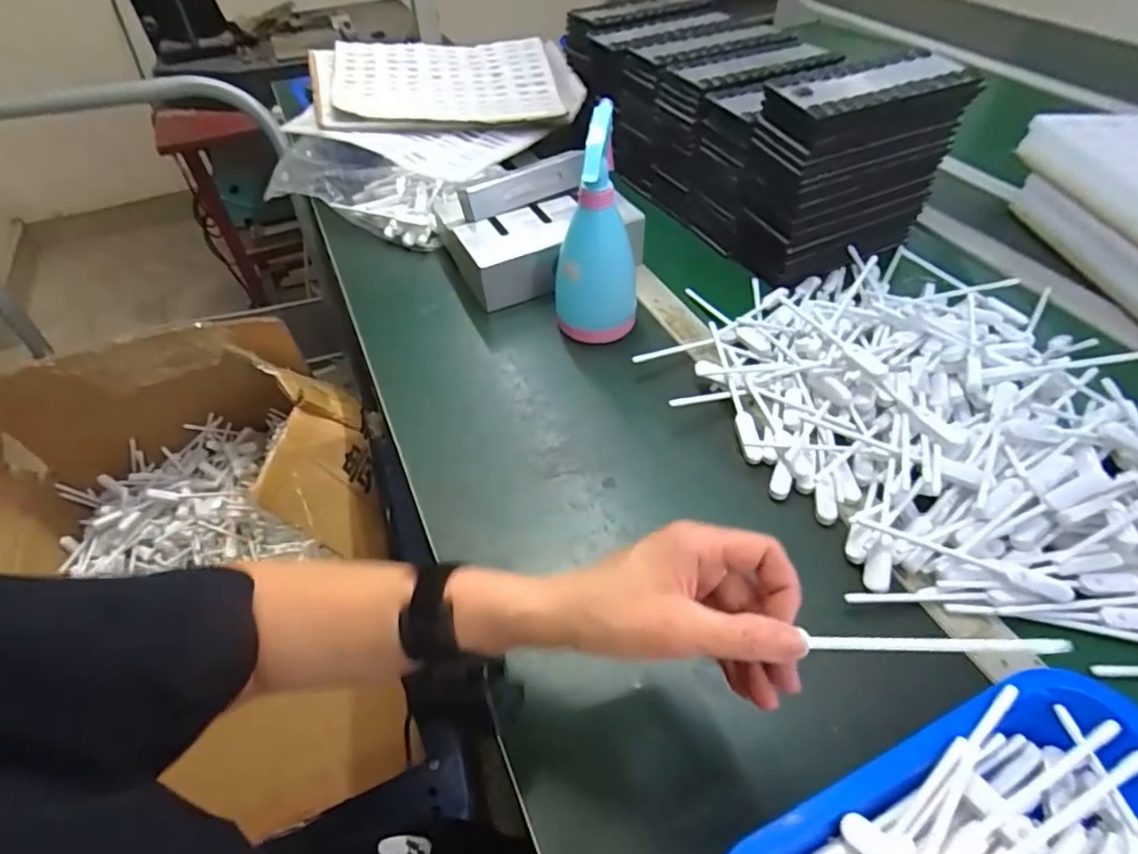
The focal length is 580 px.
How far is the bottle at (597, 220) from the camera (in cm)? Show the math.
Endpoints: (600, 99), (600, 344)
Physical span ≈ 23.4 cm
Apparent span = 344 − 99 = 245 px
Distance from the camera = focal length × physical span / apparent span = 580 × 23.4 / 245 = 55.4 cm
